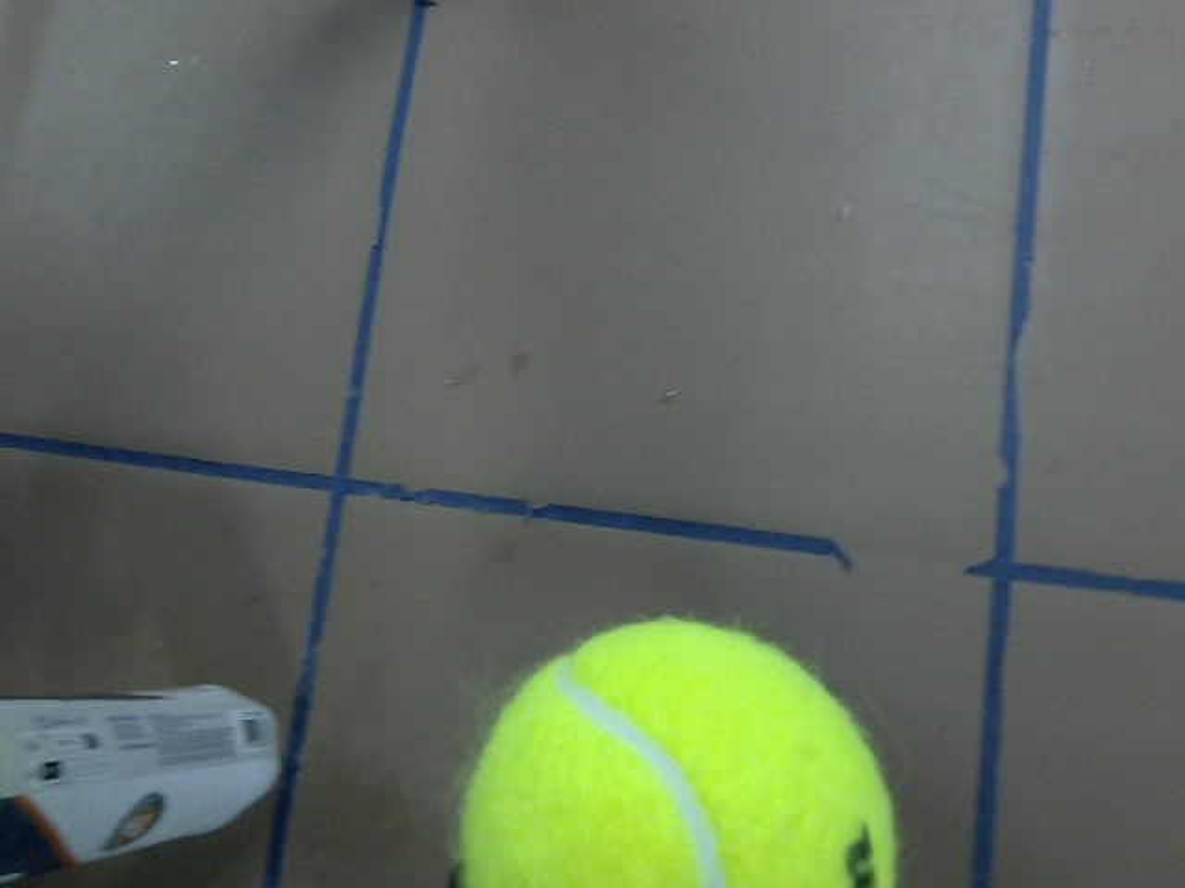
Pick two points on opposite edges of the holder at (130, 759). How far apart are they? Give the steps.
Actual span ≈ 7.5 cm
Opposite edges: (131, 696), (142, 849)
Apparent span = √((142 - 131)² + (849 - 696)²) = 153 px
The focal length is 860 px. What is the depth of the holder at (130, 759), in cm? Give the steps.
Distance from the camera = focal length · actual span / apparent span = 860 · 7.5 / 153 = 42.2 cm
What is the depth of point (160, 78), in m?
0.633
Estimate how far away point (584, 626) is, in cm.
50.4
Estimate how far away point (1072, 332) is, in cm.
47.5
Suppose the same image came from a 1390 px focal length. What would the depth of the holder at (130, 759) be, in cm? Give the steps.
Distance from the camera = focal length · actual span / apparent span = 1390 · 7.5 / 153 = 68.1 cm
